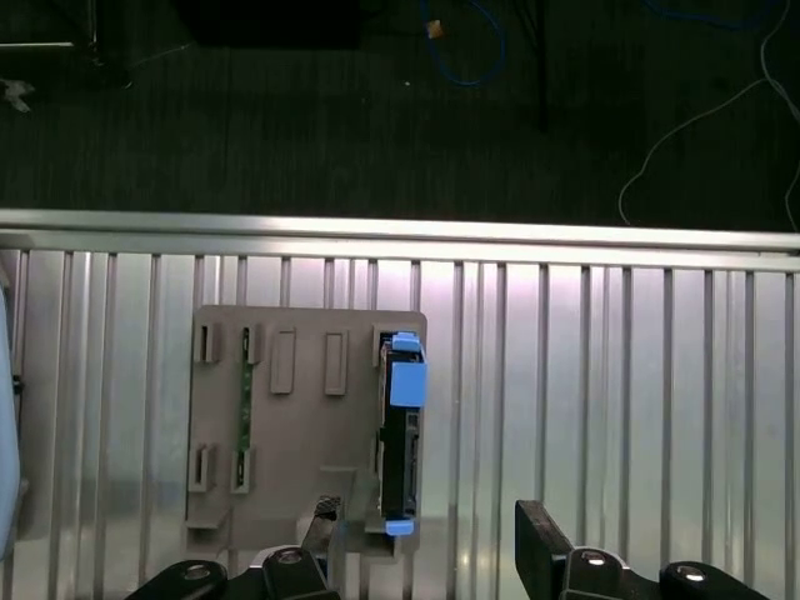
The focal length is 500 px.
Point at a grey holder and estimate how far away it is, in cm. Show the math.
Location: (313, 356)
Edges: (302, 521), (310, 308)
Size in the image = √((310 - 302)² + (521 - 308)²) = 213 px
True size ≈ 18.7 cm
Distance from the camera = focal length · true size / size in the image = 500 · 18.7 / 213 = 43.9 cm
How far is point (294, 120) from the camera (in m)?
1.261
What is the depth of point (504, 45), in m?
1.291
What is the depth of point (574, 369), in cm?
45.9
